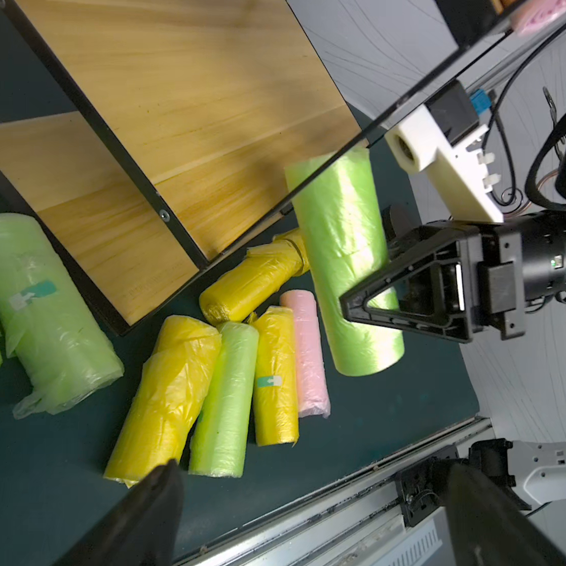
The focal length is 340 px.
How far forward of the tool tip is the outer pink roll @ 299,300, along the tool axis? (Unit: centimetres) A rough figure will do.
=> 33 centimetres
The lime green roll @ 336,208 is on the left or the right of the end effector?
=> right
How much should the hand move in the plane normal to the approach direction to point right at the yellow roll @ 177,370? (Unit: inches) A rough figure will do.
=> left by 5 inches, then down by 4 inches
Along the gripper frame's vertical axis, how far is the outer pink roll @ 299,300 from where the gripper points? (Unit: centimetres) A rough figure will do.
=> down by 12 centimetres
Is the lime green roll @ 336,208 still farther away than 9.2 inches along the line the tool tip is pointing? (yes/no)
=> no
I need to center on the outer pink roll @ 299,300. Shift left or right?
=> left
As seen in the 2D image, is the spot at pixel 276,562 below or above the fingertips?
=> below
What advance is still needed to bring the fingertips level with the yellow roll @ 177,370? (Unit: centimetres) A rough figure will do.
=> 17 centimetres
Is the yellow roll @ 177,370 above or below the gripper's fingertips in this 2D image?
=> above
